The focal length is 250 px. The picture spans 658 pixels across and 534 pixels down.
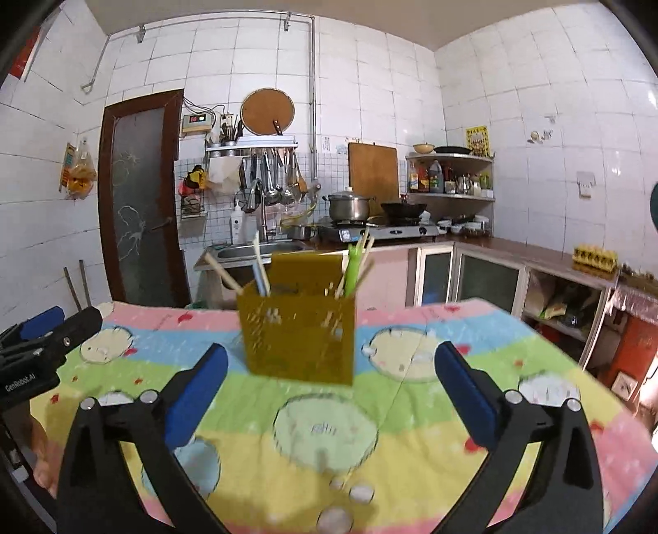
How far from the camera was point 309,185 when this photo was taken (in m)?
1.63

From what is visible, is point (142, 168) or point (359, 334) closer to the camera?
point (359, 334)

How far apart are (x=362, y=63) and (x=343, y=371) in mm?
2242

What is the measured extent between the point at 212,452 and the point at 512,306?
1.49 m

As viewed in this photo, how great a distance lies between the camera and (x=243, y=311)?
12.28 inches

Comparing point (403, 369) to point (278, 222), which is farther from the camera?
point (278, 222)

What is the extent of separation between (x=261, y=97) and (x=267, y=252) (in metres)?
1.08

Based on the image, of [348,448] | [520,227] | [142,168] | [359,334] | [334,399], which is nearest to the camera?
[348,448]

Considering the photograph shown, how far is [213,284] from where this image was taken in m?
1.15

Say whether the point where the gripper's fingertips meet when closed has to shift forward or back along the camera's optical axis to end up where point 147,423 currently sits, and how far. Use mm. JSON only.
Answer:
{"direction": "back", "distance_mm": 81}

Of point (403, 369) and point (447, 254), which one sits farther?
point (447, 254)

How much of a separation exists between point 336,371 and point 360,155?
68.52 inches

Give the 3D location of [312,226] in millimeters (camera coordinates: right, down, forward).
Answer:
(-110, -280, 1640)

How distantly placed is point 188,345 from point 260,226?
4.228 ft

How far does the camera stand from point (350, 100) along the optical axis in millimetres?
1624

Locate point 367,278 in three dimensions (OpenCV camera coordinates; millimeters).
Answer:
(209, 50, 1396)

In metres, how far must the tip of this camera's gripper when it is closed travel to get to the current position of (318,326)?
0.17

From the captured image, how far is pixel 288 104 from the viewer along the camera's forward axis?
1457 mm

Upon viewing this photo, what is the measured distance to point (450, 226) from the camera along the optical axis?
6.305 feet

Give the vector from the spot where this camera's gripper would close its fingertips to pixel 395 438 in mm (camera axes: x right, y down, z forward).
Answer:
(69, 141, 89)

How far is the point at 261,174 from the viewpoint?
146.6cm

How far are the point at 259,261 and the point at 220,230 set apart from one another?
52.26 inches

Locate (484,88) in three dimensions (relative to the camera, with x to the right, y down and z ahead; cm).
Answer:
(131.9, -154.8, 143.7)

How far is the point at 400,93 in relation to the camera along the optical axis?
1.75 meters

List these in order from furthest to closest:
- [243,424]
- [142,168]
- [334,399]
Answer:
[142,168]
[334,399]
[243,424]

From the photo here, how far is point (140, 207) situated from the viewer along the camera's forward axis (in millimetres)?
1302

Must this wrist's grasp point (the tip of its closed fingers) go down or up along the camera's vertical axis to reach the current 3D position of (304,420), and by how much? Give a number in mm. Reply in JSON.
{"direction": "down", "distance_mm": 134}
